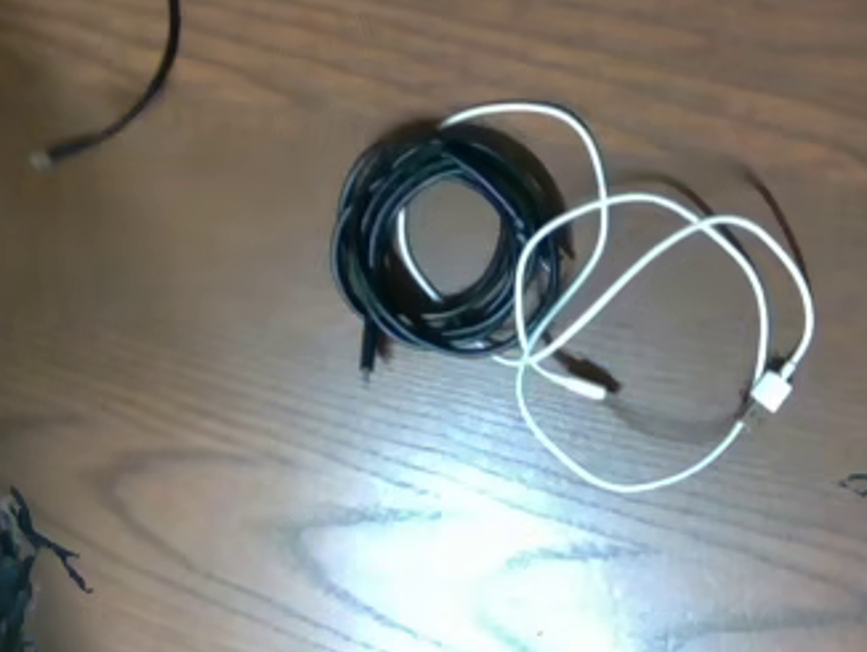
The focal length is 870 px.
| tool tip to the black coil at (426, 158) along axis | 31 centimetres. |
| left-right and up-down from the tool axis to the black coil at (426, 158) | 1 centimetre to the left and 4 centimetres down. |
